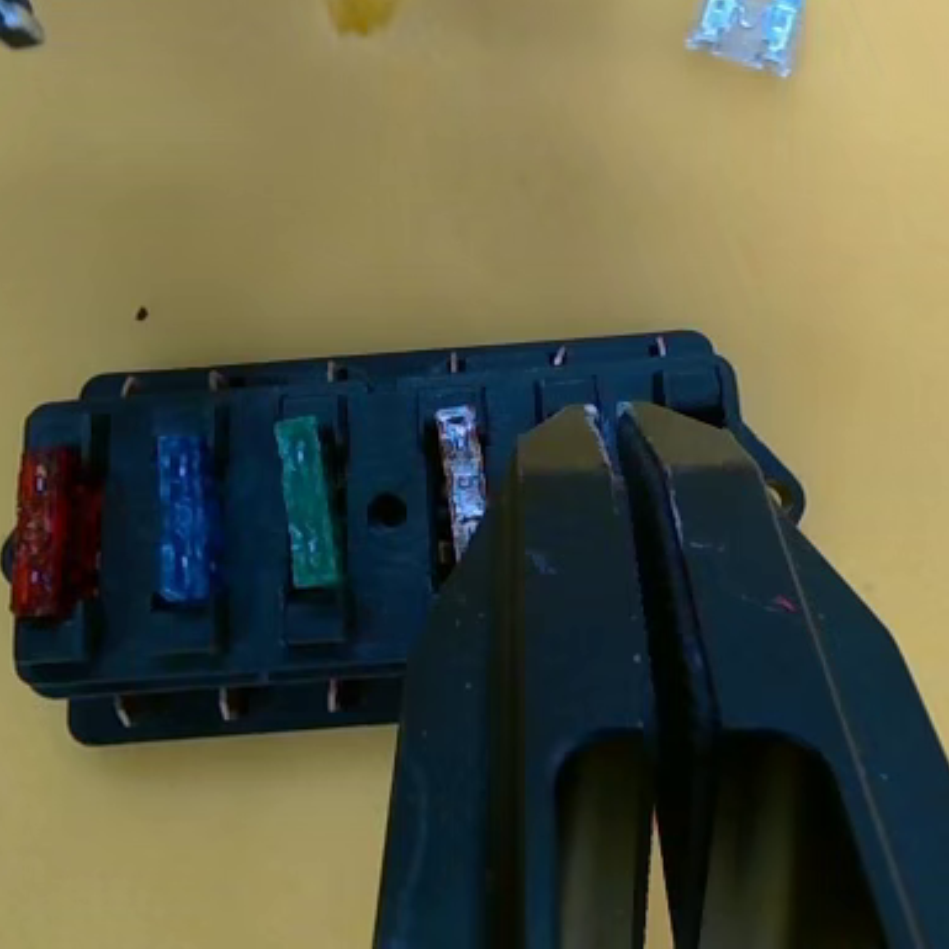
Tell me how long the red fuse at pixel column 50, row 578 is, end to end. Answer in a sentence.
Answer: End to end, the red fuse at pixel column 50, row 578 spans about 0.021m.
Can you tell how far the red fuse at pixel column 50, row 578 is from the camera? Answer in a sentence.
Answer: The z-distance from the camera to the red fuse at pixel column 50, row 578 is 0.111m.
